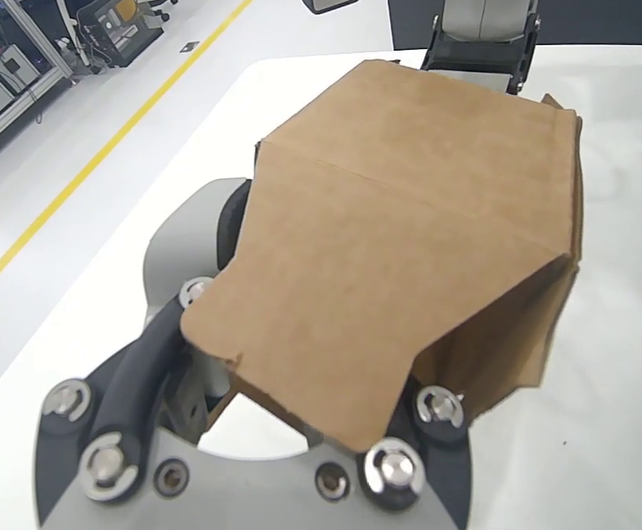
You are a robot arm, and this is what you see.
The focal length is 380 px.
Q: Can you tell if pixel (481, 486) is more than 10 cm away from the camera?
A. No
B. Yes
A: B. Yes
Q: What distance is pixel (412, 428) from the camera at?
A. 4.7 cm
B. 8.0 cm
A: B. 8.0 cm
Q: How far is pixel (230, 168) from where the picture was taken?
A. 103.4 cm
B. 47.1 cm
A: B. 47.1 cm
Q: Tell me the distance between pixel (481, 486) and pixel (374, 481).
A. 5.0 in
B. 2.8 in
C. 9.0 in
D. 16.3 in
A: C. 9.0 in
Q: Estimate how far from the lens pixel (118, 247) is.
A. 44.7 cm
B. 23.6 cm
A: A. 44.7 cm
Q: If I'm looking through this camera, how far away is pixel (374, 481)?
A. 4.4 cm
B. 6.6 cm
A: B. 6.6 cm
